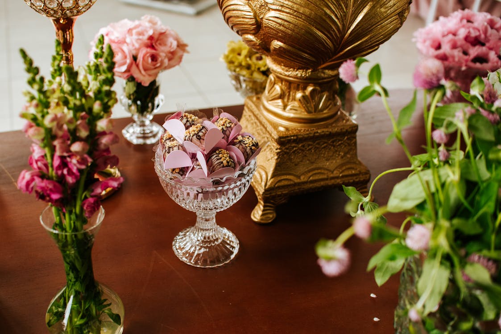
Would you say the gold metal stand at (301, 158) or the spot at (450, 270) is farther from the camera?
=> the gold metal stand at (301, 158)
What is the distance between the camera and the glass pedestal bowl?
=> roughly 104.3 cm
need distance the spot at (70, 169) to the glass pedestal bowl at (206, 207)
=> roughly 24.3 cm
